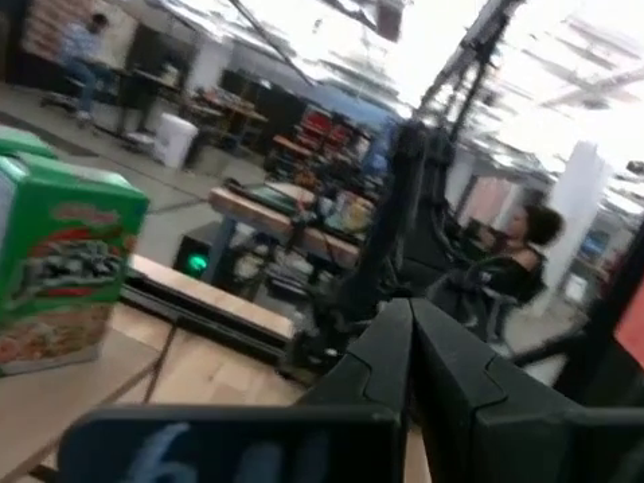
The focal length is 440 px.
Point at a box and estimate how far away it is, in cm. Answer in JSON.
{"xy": [58, 211], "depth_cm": 23.7}
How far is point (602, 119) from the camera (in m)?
4.57
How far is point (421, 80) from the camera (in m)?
4.83
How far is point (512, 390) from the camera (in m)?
0.06
